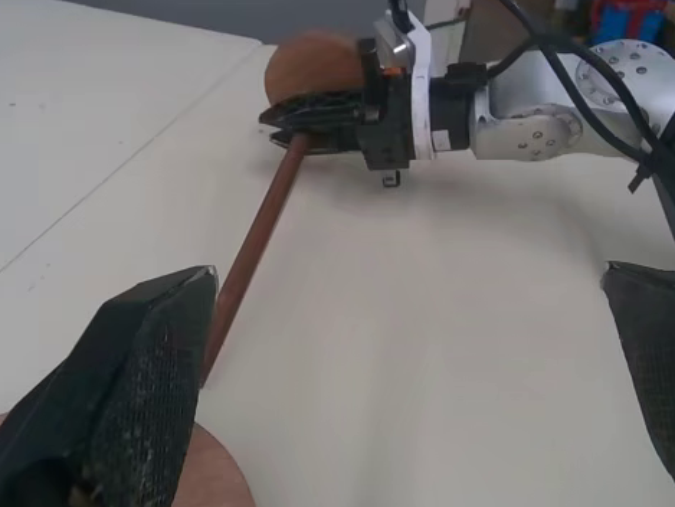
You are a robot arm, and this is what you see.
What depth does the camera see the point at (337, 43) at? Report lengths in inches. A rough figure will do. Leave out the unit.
15

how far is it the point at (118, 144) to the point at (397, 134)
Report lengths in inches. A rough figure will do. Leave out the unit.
9

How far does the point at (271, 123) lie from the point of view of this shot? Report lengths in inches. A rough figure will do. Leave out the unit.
16

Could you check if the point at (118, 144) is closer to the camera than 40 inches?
yep

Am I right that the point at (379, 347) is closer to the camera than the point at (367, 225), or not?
yep

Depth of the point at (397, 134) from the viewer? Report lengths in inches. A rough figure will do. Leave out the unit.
14

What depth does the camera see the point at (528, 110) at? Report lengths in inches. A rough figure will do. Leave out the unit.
13

